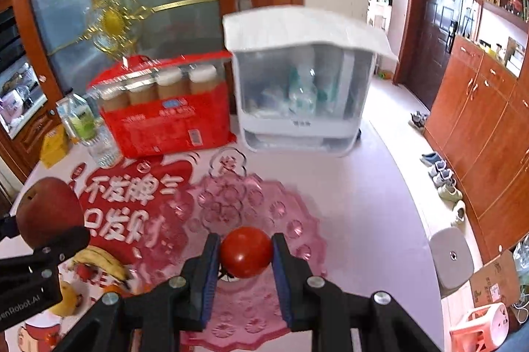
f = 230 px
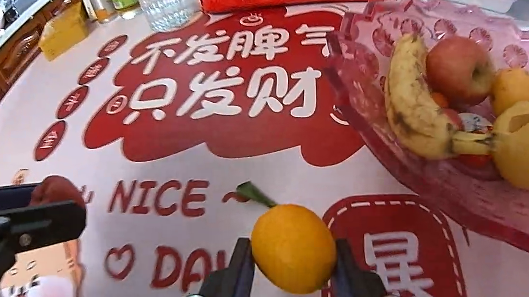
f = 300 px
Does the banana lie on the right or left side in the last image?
Right
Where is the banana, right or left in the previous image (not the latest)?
Left
